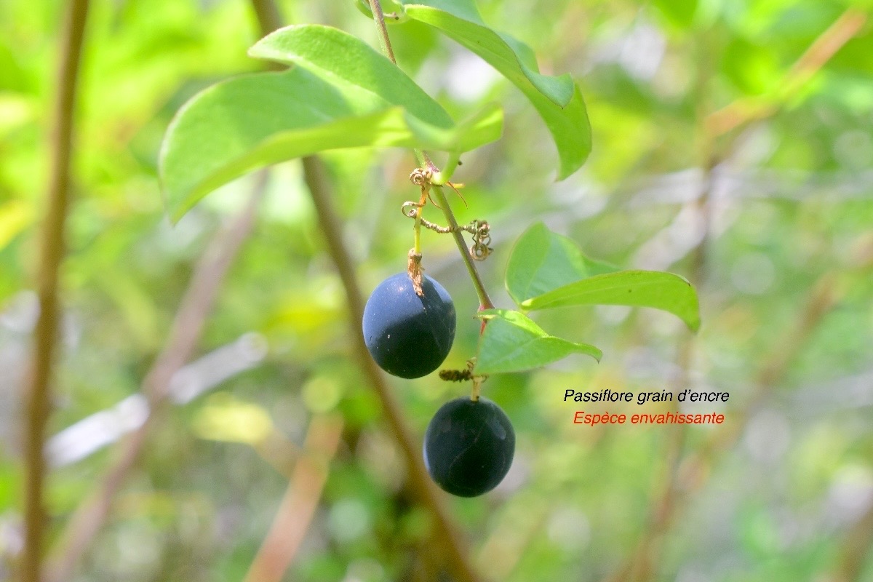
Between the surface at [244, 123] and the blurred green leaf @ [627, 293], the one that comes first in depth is the surface at [244, 123].
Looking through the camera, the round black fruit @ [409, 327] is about 13.0 cm away.
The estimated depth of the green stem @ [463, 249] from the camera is 12.3 cm.
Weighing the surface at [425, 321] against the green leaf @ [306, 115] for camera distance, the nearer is the green leaf @ [306, 115].
